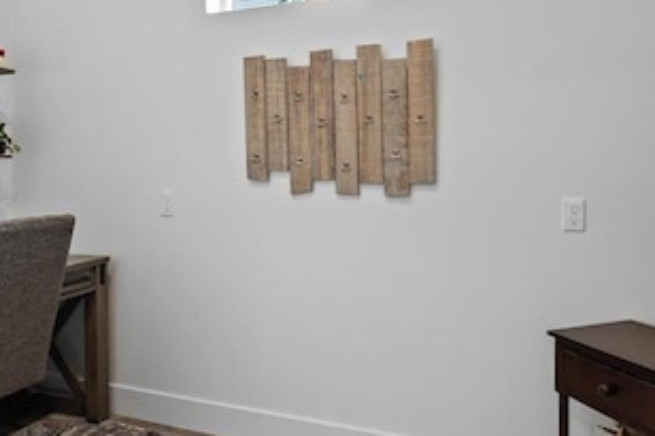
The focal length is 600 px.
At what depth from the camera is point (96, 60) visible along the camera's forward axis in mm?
2836

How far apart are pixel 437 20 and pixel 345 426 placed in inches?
63.8

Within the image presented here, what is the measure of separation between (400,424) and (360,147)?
3.53ft

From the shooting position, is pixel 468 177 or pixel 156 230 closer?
pixel 468 177

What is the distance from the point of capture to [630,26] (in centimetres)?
195

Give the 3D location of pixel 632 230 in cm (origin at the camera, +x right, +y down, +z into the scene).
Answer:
(100, 4, 200)

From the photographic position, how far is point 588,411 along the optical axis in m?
2.11

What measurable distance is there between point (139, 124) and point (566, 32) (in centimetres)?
185

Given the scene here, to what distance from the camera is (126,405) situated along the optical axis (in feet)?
9.53

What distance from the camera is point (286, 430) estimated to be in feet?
8.45

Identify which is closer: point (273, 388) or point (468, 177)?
point (468, 177)

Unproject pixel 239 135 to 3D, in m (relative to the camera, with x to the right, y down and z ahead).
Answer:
(-0.38, -0.36, 2.57)

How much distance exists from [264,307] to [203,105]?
920 mm

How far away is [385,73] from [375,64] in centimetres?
5

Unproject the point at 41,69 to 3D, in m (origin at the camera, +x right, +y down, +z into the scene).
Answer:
(-1.44, -0.76, 2.97)

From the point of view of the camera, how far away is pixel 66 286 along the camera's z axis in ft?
8.54

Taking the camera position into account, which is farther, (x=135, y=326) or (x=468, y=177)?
(x=135, y=326)

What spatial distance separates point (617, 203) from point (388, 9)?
42.3 inches

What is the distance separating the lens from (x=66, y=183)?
2.95 metres

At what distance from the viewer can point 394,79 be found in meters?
2.26

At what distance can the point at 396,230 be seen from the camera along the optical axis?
2332 millimetres
